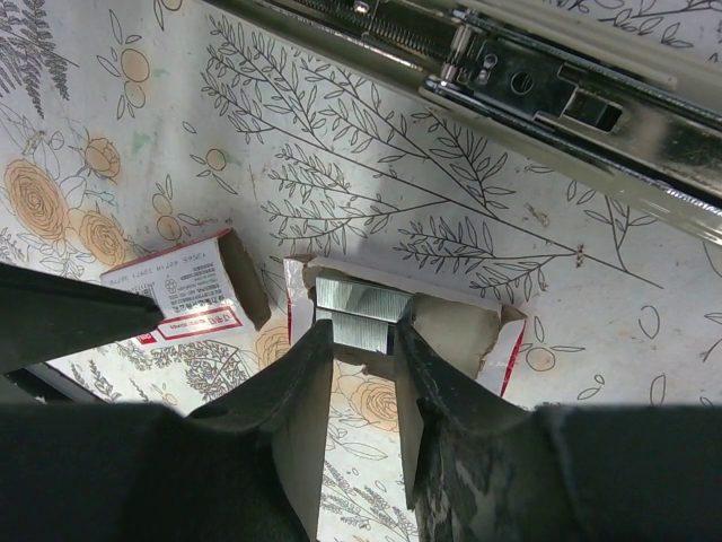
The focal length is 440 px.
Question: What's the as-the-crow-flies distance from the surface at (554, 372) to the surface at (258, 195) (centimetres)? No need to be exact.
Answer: 12cm

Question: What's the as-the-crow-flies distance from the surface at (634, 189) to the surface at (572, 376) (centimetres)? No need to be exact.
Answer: 7cm

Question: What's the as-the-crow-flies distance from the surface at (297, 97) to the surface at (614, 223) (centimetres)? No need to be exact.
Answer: 10cm

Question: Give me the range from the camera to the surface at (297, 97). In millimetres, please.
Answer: 138mm

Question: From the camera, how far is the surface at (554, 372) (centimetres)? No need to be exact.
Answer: 14cm

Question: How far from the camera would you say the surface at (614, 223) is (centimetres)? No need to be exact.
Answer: 12cm

